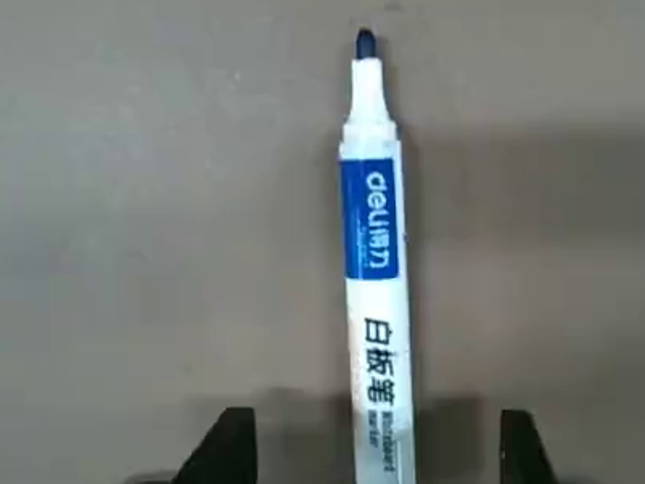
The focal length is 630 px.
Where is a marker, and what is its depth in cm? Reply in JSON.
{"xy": [369, 150], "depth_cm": 14.2}
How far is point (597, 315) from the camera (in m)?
0.16
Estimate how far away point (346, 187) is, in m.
0.14
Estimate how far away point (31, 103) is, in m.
0.16
